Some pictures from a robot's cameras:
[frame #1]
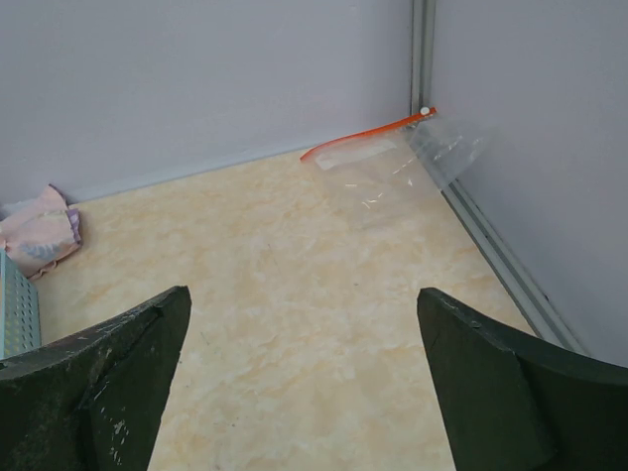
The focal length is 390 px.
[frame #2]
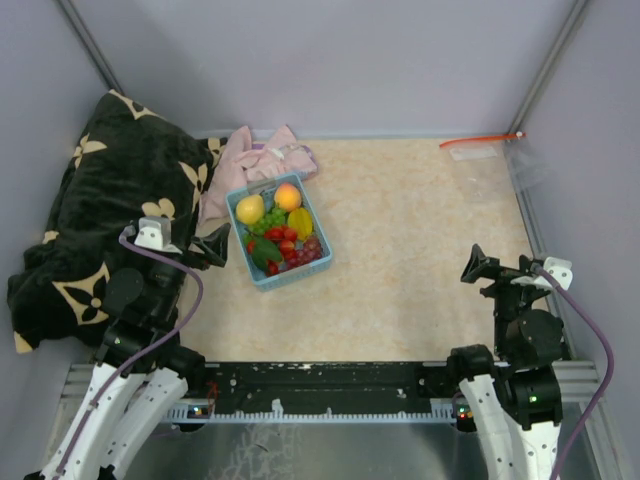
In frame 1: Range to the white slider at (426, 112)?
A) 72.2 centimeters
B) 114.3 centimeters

A

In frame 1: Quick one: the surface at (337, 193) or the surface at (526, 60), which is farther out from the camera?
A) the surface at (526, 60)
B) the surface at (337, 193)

B

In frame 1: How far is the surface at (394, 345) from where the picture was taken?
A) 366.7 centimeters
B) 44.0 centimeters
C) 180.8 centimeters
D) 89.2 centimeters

B

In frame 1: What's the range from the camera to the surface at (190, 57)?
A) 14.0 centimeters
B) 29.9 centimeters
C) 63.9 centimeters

C

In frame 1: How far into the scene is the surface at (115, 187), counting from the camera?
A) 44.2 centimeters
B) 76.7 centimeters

B

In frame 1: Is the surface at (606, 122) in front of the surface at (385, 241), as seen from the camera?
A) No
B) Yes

B

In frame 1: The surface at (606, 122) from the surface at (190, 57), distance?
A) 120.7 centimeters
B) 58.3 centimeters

B

